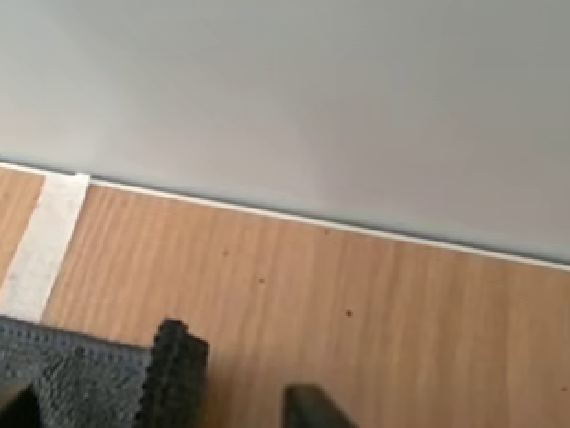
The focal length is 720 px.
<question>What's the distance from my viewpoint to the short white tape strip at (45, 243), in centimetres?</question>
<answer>16.4 cm</answer>
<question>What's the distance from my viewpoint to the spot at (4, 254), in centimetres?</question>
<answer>16.4 cm</answer>
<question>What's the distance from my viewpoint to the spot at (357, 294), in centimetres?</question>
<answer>15.4 cm</answer>
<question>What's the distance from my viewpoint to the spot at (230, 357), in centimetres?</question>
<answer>15.1 cm</answer>
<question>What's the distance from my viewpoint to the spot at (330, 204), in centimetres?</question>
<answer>15.9 cm</answer>
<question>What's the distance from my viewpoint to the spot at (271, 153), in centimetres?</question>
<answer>15.2 cm</answer>
